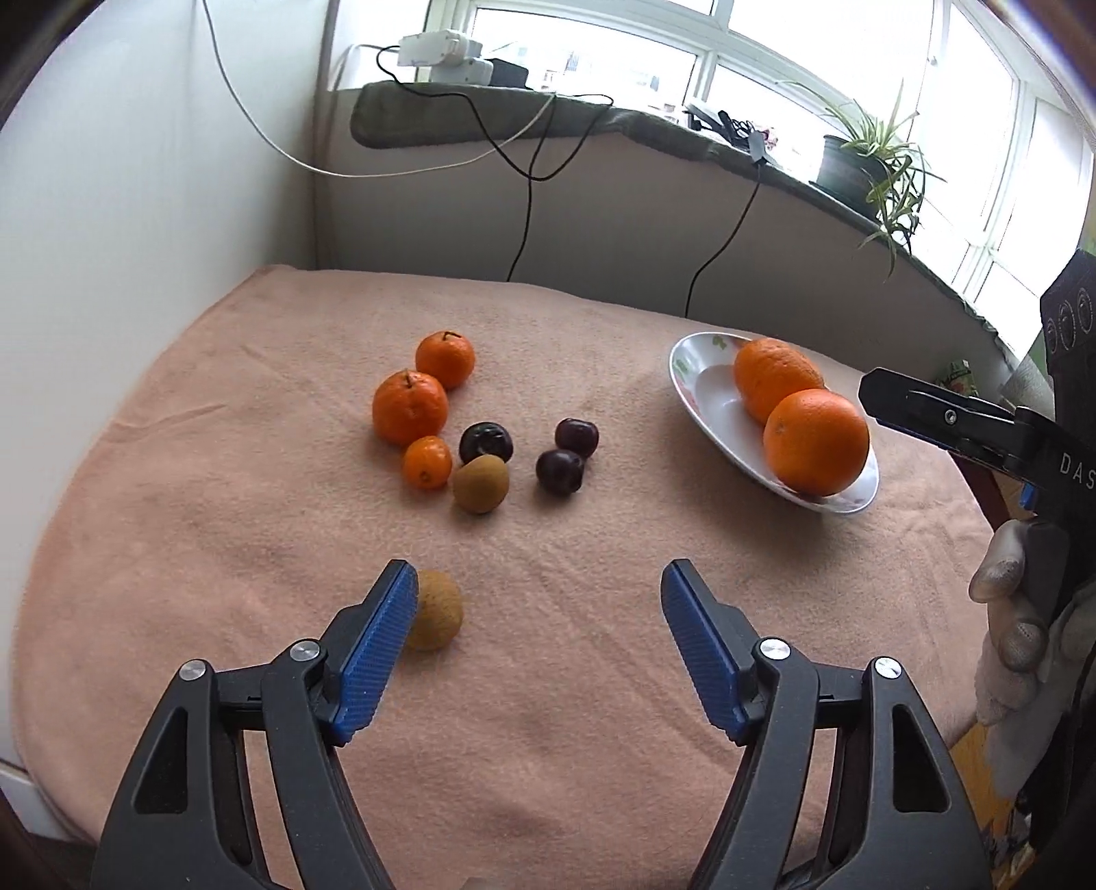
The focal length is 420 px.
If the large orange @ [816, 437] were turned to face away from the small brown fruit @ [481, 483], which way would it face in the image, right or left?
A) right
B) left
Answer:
A
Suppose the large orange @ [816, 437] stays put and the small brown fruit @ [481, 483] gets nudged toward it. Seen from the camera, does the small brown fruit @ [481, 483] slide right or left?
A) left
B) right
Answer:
B
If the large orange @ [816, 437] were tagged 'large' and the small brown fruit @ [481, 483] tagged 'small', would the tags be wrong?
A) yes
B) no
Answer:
B
